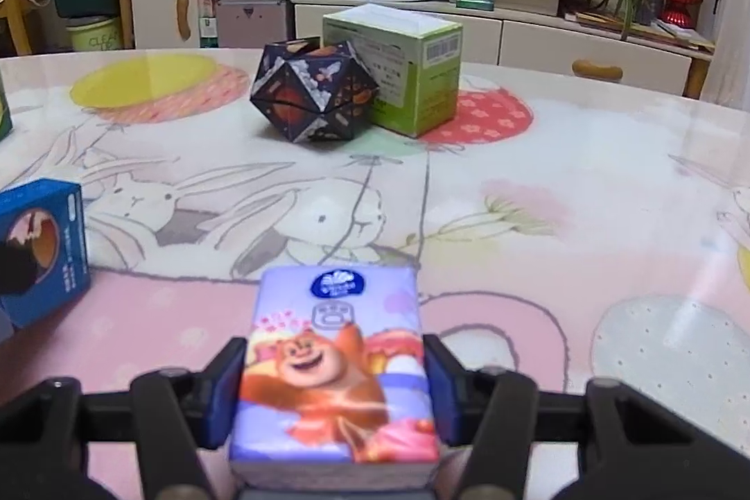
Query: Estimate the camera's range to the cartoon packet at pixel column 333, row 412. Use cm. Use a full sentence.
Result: In camera coordinates, the cartoon packet at pixel column 333, row 412 has a depth of 10.1 centimetres.
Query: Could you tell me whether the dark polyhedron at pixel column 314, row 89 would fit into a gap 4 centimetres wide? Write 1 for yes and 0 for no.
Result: 0
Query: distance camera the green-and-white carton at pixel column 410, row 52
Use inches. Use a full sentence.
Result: The estimated depth of the green-and-white carton at pixel column 410, row 52 from the camera is 11.4 inches.
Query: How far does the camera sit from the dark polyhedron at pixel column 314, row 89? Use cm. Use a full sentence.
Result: The dark polyhedron at pixel column 314, row 89 is at a depth of 28.3 centimetres.
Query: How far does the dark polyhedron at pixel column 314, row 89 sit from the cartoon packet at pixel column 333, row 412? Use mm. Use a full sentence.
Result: In the real scene, the cartoon packet at pixel column 333, row 412 and the dark polyhedron at pixel column 314, row 89 are separated by 215 millimetres, point to point.
